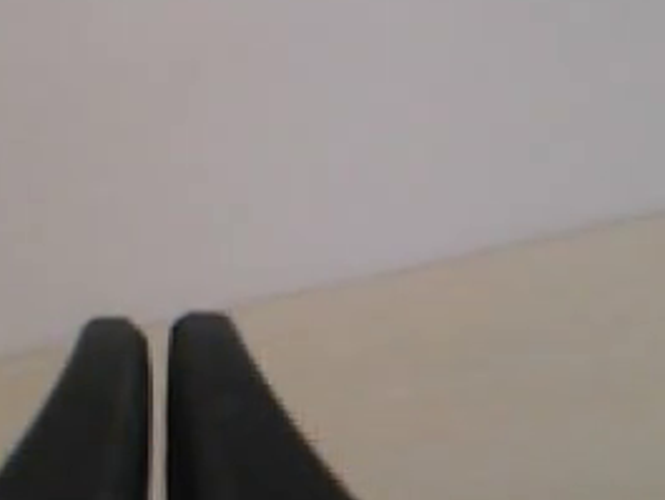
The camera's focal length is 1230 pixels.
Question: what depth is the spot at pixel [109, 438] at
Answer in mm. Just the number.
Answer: 92

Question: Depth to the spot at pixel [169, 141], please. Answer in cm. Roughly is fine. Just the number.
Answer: 68

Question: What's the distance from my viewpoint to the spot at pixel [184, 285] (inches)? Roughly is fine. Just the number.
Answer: 29

